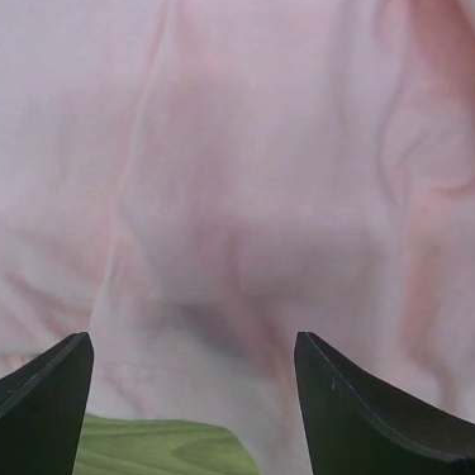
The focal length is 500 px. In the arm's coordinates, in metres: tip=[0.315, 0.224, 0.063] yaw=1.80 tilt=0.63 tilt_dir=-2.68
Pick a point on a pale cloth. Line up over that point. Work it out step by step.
Pale cloth: pixel (195, 169)
Going straight down, the gripper lands at: (215, 297)
Offset right in the image ≈ -0.007 m
Offset up in the image ≈ 0.049 m
Image right, in the arm's axes = (cos(yaw), sin(yaw)) = (cos(1.80), sin(1.80)) = (-0.227, 0.974)
Image up, in the arm's axes = (-sin(yaw), cos(yaw)) = (-0.974, -0.227)
Move = offset right × image right + offset up × image up = -0.007 × (-0.227, 0.974) + 0.049 × (-0.974, -0.227) = (-0.046, -0.018) m
Goal = tip + move = (0.315, 0.224) + (-0.046, -0.018) = (0.269, 0.206) m
Length of the move = √((-0.046)² + (-0.018)²) = 0.049 m
Already lined up (within 0.02 m)? 0.049 ≥ 0.02, so no
